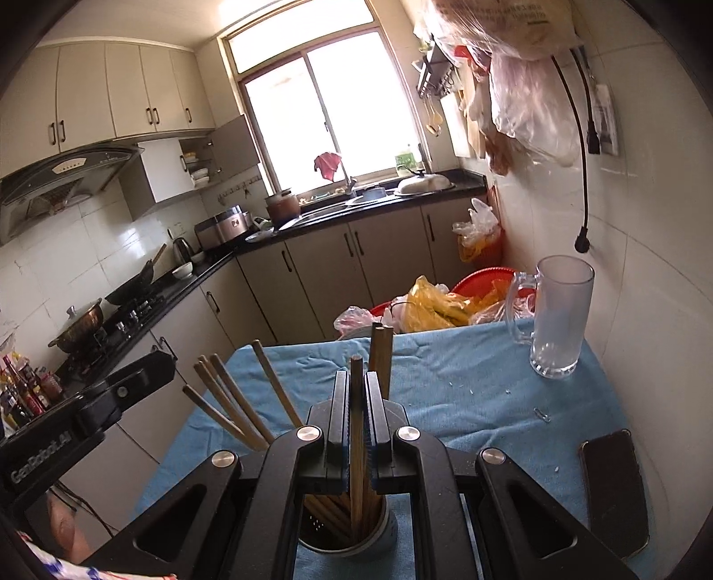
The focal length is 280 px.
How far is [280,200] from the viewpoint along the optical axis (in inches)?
65.67

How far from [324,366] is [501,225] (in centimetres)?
98.5

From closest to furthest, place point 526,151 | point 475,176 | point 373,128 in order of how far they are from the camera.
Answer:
point 526,151
point 475,176
point 373,128

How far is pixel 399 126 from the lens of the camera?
155.4 cm

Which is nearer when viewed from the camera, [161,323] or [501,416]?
[501,416]

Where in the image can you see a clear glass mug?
(559,316)

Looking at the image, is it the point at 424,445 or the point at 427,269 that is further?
the point at 427,269

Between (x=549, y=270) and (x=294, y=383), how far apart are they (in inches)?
17.16

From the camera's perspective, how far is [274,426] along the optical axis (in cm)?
38.5

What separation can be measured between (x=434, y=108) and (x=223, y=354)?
6.062 feet

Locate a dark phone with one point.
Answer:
(614,486)

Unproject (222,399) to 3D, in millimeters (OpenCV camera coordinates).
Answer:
(-86, 61, 162)

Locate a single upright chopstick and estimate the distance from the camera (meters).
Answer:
(356,401), 0.117 meters

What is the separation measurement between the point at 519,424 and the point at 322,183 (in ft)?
6.52

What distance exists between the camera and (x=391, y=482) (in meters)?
0.07

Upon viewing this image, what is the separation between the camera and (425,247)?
4.338ft

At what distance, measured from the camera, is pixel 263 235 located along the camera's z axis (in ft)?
4.94

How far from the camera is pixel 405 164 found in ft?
5.34

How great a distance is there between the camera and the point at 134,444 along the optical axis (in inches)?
28.16

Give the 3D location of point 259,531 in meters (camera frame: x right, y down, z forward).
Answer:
(-0.020, 0.049, 0.043)
